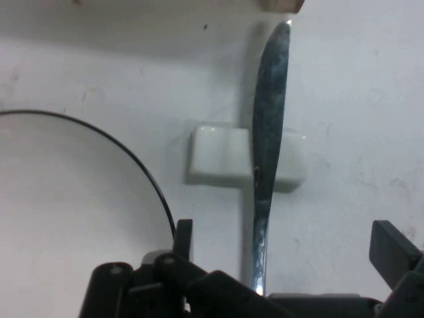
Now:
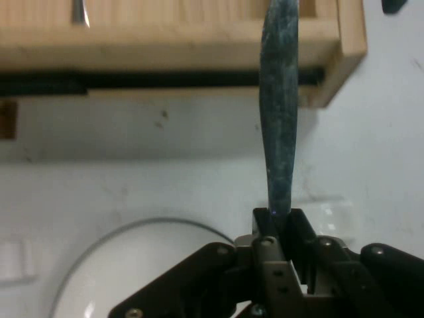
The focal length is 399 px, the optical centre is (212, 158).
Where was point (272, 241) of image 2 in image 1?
on the gripper
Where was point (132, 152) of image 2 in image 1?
[34, 28]
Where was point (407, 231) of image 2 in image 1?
[366, 187]
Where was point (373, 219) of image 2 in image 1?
[326, 165]
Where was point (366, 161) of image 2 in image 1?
[333, 92]
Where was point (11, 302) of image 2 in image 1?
out of view
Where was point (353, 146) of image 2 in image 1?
[321, 71]
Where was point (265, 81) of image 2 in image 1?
moved
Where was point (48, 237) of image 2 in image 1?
out of view
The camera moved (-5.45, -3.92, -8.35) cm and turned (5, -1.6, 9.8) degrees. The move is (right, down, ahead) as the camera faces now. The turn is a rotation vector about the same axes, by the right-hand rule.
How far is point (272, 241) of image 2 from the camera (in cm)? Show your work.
In image 1: it moves with the camera, so can't triangulate
Depth by eye ≈ 14.1 cm
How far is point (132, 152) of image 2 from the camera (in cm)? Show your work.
In image 1: (34, 28)
Lens distortion: small
With the camera's turn undone = (34, 28) rotated by (-5, 1.6, -9.8) degrees = (35, 97)
Parallax in x = 35 - 132 = -97 px
Pixels from centre = 35 - 212 = -177 px
Depth = (focal length * move right - pixels from centre * move ahead) / parallax = (399 * (-5.45) - (-177) * (-8.35)) / (-97) = (-2174.55 - 1477.95) / (-97) = -3652.5 / (-97) = 37.7 cm
